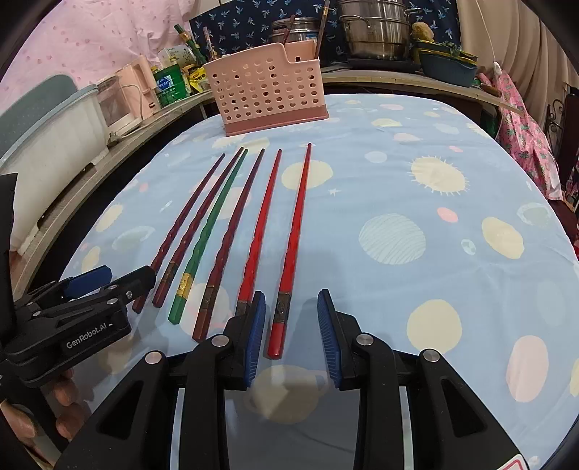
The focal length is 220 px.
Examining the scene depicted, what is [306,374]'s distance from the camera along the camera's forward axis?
4.07 inches

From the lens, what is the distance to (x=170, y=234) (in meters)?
0.200

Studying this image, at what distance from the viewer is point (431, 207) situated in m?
0.160

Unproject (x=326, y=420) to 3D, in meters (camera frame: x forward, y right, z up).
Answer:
(0.084, 0.017, -0.088)

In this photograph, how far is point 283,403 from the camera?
0.095m

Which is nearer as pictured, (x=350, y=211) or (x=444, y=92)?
(x=350, y=211)

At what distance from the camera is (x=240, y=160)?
0.269 metres

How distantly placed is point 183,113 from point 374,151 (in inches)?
20.74

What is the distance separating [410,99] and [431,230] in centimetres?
42.7

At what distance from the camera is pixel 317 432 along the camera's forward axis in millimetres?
80

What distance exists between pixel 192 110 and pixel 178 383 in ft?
2.448

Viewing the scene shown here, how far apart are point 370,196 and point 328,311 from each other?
122 millimetres

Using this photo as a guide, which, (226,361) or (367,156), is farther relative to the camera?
(367,156)

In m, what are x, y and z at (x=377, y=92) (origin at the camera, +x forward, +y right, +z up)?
(0.527, 0.261, 0.452)

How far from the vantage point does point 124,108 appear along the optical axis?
0.492m

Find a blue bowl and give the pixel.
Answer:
[449, 65]

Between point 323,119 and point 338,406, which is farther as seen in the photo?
point 323,119

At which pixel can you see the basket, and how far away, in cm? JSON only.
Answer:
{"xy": [267, 97], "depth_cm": 30.6}

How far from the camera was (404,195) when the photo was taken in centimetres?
17.6
